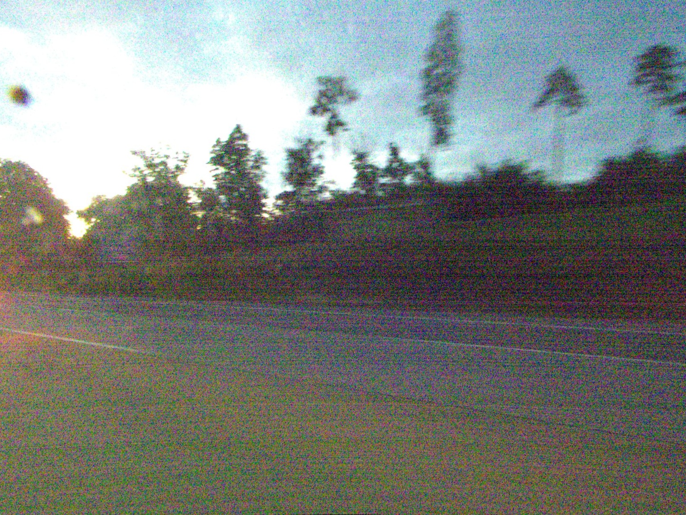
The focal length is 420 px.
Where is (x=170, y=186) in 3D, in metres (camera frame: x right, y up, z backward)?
(-31.78, 12.63, -77.63)

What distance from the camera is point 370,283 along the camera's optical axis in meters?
20.6

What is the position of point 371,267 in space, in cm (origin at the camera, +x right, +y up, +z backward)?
(149, -50, -2167)

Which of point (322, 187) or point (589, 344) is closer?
point (589, 344)

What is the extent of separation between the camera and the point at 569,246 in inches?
734

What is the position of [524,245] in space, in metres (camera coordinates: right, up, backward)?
(8.48, 0.53, -19.79)

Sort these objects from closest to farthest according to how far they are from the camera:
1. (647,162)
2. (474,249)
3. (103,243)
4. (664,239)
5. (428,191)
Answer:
1. (664,239)
2. (474,249)
3. (103,243)
4. (647,162)
5. (428,191)

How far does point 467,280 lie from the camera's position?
1876cm

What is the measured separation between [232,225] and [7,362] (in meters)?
61.2

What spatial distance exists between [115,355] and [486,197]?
49.2m

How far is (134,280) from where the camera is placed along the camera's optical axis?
31084 millimetres

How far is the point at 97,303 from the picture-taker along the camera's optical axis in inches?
719

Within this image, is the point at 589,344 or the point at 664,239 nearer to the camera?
the point at 589,344

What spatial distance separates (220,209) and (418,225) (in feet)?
185

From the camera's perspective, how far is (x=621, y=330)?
10555 millimetres

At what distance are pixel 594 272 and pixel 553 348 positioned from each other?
10.4 m

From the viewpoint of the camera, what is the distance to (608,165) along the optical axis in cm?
4907

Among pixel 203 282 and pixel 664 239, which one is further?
pixel 203 282

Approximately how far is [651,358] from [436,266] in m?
13.1

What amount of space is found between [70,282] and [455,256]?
32910 millimetres

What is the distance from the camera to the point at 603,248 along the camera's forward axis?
17773 mm

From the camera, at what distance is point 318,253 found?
2500cm

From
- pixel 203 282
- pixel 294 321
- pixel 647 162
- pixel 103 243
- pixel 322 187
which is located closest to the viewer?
pixel 294 321
